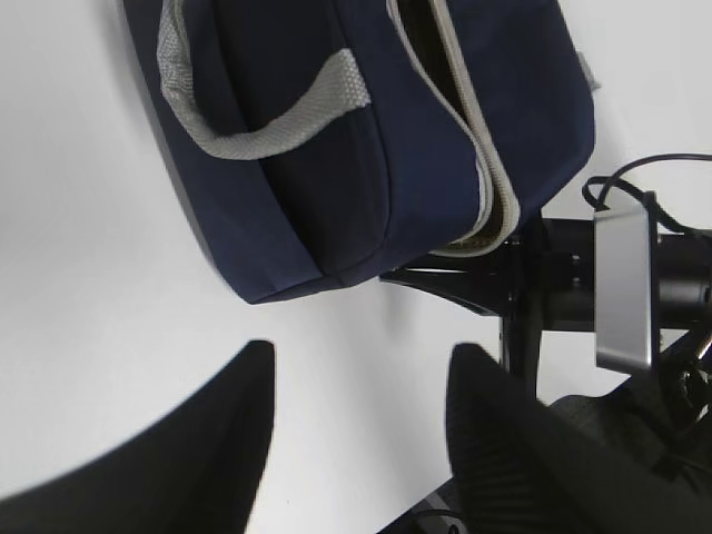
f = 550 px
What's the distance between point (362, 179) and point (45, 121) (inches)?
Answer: 9.8
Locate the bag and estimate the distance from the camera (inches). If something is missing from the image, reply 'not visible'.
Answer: (334, 167), 8.5 in
